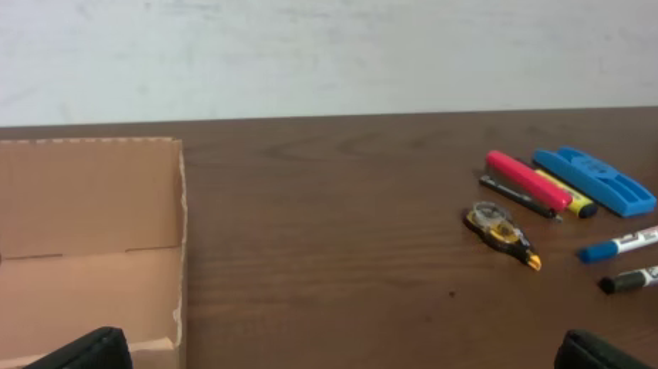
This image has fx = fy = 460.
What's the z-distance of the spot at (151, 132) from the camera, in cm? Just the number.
56.7
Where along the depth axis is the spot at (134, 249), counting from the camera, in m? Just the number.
0.372
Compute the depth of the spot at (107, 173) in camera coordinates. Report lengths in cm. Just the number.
33.2
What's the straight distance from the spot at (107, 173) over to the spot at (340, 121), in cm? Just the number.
38.4
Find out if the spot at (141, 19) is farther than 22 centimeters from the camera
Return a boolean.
True
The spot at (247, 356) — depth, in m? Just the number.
0.300
